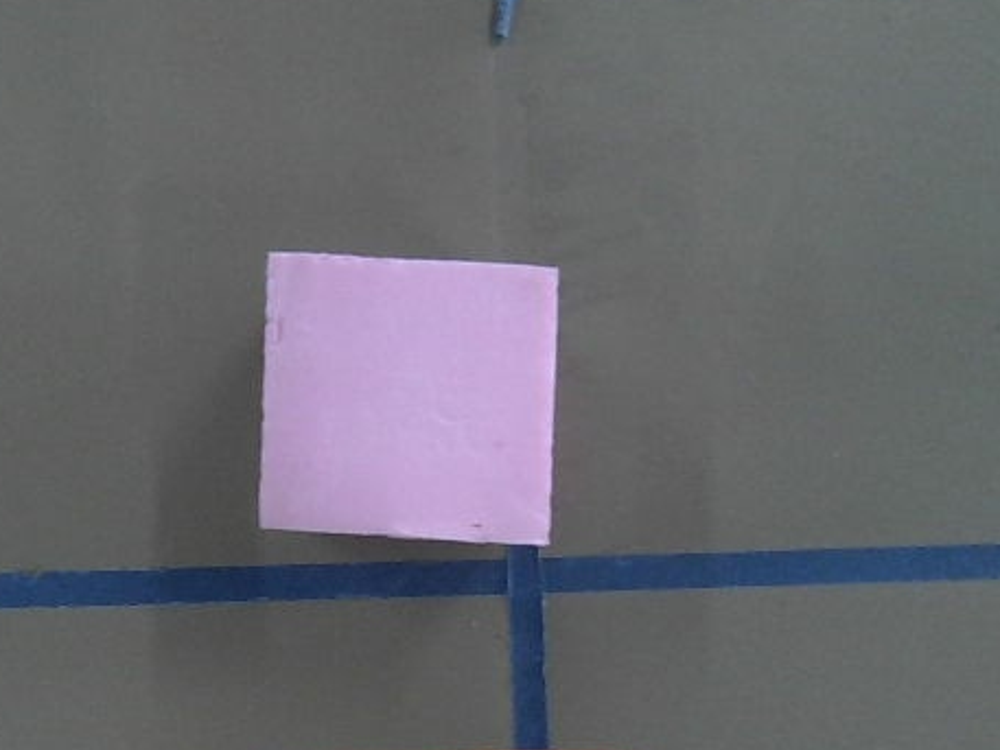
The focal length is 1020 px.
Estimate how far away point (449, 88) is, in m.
0.275
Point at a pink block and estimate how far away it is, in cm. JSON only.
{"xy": [410, 368], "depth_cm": 21.6}
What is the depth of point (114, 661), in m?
0.274
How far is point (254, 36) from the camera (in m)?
0.273
